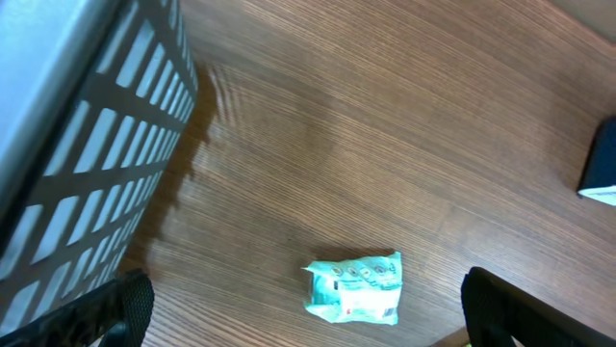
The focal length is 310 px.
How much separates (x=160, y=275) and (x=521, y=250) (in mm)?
429

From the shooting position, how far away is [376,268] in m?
0.334

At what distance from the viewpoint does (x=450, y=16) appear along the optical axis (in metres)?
0.366

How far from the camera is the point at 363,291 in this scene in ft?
1.037

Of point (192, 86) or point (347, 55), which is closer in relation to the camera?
point (192, 86)

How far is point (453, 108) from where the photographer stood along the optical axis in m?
0.370

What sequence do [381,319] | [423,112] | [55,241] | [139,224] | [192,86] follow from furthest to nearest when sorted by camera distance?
[423,112]
[381,319]
[139,224]
[192,86]
[55,241]

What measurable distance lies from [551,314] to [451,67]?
361 mm

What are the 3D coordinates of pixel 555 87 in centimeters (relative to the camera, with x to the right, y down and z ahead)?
(31.2, -11.0, 39.1)

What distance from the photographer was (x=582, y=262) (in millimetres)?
406

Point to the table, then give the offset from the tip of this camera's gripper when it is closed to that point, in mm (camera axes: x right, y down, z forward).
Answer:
[404,125], offset (111, -90, 266)

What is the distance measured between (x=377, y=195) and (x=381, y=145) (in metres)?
0.057

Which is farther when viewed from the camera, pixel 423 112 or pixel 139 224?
pixel 423 112

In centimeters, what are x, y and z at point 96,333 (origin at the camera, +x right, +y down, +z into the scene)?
(-5.0, 3.7, 7.3)

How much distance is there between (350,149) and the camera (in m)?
0.352

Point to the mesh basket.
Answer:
(87,165)

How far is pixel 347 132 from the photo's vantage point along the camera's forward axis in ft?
1.151

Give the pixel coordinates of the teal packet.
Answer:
(353, 287)

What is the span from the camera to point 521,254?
39.1cm

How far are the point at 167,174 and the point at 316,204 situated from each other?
0.159 metres
